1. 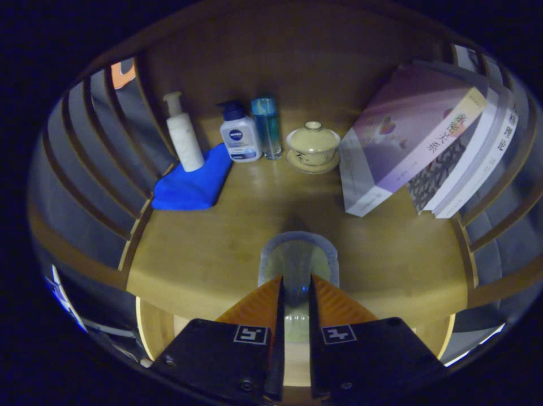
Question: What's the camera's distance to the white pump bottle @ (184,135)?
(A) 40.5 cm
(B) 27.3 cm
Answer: B

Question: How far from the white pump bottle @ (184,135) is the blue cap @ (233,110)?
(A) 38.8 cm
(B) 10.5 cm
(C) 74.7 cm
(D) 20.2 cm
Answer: B

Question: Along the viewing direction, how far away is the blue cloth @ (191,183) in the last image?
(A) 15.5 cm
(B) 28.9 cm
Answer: B

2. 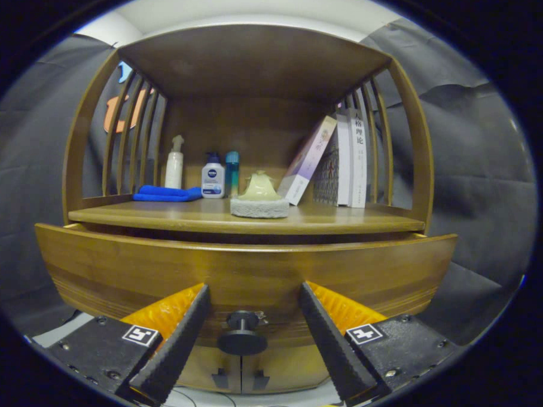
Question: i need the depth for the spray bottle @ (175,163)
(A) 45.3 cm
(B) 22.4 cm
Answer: A

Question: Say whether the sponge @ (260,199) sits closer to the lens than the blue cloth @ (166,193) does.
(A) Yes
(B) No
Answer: A

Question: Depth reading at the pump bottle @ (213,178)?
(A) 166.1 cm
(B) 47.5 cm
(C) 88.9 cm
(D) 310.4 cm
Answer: B

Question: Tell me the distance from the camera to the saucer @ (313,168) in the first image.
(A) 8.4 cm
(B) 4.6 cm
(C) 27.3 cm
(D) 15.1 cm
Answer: C

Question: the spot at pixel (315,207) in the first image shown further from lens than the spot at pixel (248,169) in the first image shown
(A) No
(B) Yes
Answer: A

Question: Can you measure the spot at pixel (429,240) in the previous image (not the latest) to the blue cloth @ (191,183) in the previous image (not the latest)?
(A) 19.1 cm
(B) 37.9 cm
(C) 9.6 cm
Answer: B

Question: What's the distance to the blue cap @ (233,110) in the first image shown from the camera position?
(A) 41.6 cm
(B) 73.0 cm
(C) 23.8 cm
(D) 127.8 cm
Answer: C

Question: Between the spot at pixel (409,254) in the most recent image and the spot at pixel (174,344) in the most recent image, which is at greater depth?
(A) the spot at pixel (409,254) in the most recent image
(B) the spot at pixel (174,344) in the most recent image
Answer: A

